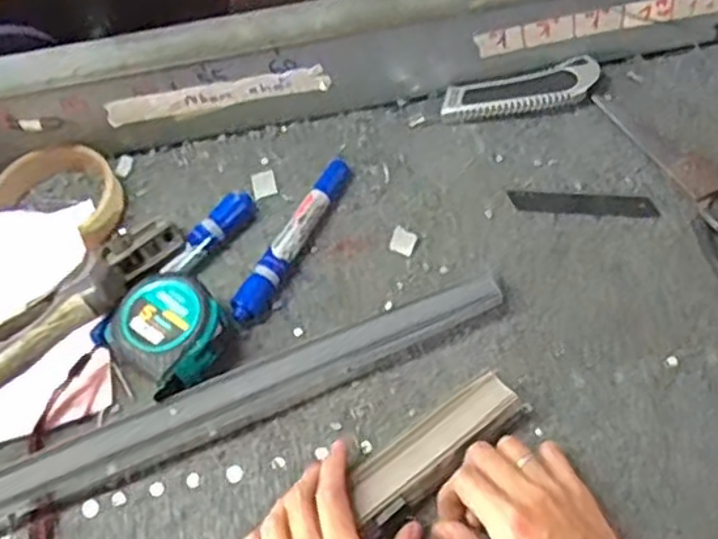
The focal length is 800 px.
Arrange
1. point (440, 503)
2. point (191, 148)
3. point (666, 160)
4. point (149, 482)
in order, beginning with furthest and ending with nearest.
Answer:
point (191, 148), point (666, 160), point (149, 482), point (440, 503)

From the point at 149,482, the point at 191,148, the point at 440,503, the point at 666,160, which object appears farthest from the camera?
the point at 191,148

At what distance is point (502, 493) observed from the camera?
41.9 centimetres

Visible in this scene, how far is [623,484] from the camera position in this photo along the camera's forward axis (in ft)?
1.480

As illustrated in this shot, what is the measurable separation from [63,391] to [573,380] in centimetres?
31.7

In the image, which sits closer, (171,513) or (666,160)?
(171,513)

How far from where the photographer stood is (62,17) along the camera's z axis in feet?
2.095

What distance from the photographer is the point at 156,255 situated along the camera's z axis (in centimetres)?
54.8

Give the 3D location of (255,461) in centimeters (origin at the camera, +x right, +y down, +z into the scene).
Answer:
(-6.0, 11.4, 49.3)

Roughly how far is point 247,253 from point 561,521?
0.912 feet

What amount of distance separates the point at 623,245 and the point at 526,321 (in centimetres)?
8.9

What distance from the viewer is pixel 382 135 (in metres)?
0.597

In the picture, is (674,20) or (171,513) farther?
(674,20)

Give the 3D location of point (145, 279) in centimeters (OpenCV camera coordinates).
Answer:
(-13.3, 0.6, 52.3)

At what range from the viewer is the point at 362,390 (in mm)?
507

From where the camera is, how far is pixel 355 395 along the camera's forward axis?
0.506 meters

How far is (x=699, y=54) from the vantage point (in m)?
0.594

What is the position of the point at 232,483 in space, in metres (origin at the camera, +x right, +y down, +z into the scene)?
(-0.073, 0.126, 0.489)

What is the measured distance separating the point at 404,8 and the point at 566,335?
0.807 feet

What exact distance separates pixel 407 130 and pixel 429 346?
171 millimetres

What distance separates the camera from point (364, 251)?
1.817ft

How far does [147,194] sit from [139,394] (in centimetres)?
15.4
